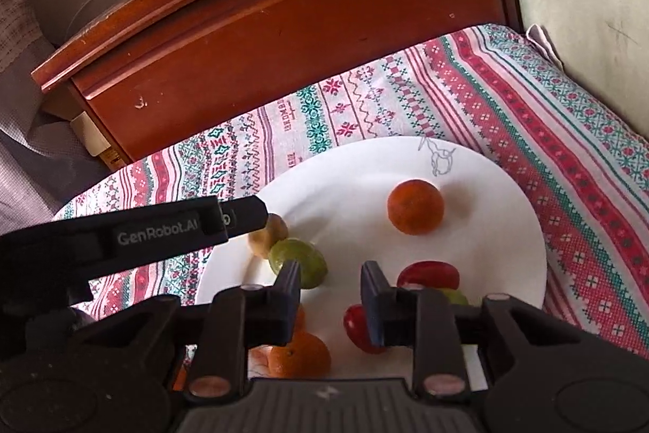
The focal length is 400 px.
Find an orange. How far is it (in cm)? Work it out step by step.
Pixel: (416, 203)
Endpoints: (387, 207), (444, 207)
Size in pixels = 444 - 387 = 57 px
Real size ≈ 3.1 cm
Distance = focal length · real size / size in pixels = 400 · 3.1 / 57 = 21.8 cm
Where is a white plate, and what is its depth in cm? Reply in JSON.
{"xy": [330, 201], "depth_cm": 26.7}
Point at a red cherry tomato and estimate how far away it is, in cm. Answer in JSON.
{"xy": [428, 273], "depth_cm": 18.3}
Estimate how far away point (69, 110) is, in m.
0.55
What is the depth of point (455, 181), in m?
0.23
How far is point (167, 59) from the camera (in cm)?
34.4
